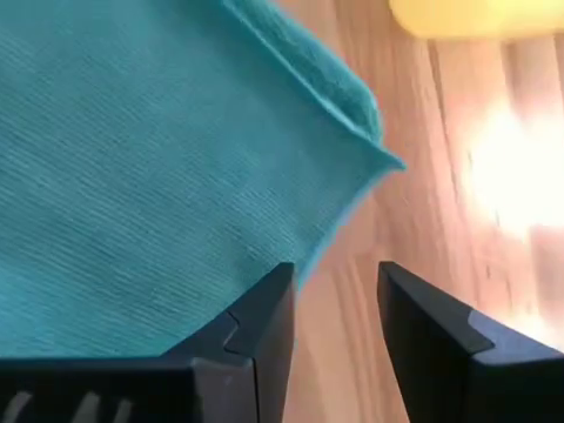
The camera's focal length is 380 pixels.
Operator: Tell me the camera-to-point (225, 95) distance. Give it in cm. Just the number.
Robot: 12.9
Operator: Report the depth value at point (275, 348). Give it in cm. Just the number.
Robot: 7.0
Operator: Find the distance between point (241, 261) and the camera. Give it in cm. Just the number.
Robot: 13.2
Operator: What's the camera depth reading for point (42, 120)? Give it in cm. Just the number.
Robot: 11.0
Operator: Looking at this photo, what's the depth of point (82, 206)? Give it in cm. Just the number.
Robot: 11.4
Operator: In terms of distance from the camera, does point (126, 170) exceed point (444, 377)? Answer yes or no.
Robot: yes
